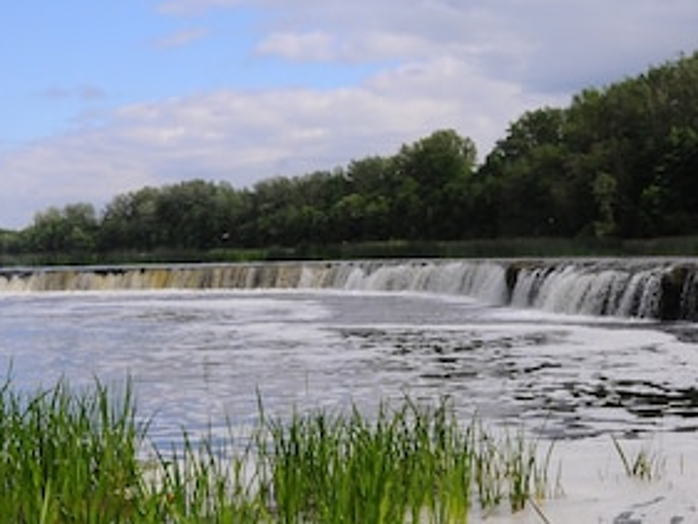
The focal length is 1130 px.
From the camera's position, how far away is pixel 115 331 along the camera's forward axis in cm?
2535

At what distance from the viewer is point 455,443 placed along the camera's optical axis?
698 centimetres

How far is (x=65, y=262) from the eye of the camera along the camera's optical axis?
257 feet

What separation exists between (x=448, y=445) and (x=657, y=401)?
6169mm

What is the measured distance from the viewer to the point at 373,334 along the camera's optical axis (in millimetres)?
23650

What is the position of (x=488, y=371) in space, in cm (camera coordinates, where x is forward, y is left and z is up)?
(1609, -200, -157)

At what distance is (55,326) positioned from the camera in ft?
89.6

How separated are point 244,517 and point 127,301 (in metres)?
35.1

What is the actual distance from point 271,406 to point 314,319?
16.0 meters

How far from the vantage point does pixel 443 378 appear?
49.5 ft

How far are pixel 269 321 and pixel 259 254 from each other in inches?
1982

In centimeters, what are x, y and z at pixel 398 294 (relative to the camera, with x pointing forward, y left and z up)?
(4275, -189, -124)

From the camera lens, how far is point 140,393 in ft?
46.5

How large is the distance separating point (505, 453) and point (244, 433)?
316 centimetres

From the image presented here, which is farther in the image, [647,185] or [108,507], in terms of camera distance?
[647,185]

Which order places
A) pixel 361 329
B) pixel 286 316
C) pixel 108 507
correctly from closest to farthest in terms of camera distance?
pixel 108 507, pixel 361 329, pixel 286 316

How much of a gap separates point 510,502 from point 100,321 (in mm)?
23033

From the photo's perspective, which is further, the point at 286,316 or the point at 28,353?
the point at 286,316

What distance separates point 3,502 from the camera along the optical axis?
16.2ft

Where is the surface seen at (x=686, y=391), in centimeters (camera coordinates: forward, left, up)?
(1339, -407, -156)

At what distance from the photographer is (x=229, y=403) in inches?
516

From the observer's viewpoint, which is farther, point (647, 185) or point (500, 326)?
point (647, 185)

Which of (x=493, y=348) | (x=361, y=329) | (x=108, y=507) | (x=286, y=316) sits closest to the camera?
(x=108, y=507)
